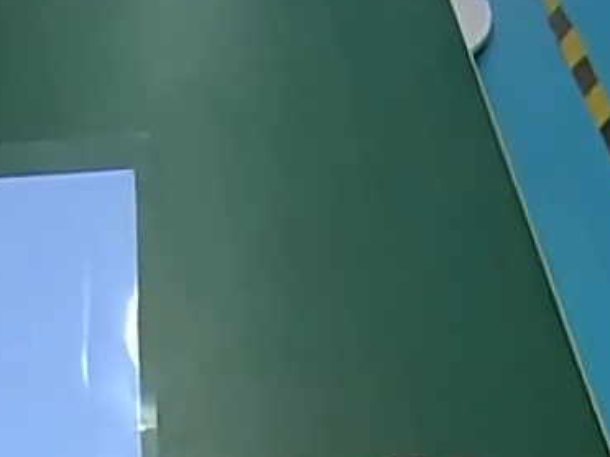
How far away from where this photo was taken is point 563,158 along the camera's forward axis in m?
2.023

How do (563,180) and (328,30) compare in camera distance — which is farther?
(563,180)

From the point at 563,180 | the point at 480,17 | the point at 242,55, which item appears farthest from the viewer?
the point at 563,180

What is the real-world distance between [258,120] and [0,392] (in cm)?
30.2

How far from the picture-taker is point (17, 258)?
45.3 cm

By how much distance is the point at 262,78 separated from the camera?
690 millimetres

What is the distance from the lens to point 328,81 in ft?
2.331

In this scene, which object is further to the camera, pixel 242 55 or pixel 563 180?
pixel 563 180

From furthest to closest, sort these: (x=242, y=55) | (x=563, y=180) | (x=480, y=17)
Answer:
(x=563, y=180)
(x=480, y=17)
(x=242, y=55)

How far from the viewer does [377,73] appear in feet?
2.402

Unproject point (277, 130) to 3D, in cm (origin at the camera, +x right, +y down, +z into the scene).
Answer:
(-2.0, -6.9, 71.3)

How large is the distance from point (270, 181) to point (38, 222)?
0.930ft

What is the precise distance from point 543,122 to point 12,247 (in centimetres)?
169.7

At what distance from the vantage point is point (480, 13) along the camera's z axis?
1728 mm

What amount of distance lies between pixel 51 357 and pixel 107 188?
0.259 ft

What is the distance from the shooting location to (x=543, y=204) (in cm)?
202.3

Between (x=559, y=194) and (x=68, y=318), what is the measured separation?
5.539ft

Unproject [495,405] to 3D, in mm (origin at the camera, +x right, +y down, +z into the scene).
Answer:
(156, 143, 852)

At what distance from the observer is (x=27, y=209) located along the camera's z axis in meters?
0.461

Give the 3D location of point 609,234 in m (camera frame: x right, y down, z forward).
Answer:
(0.601, 0.010, 2.028)

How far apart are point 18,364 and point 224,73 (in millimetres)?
285

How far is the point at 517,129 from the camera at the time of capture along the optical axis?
6.644 feet
